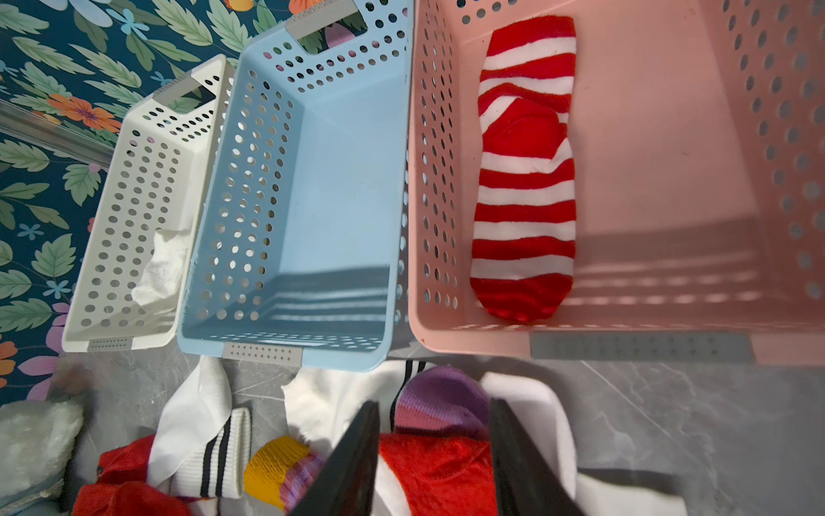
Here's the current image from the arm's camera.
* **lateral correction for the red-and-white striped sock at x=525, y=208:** right
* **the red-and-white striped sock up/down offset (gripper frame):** up 0.015 meters
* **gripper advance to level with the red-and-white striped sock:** 0.151 meters
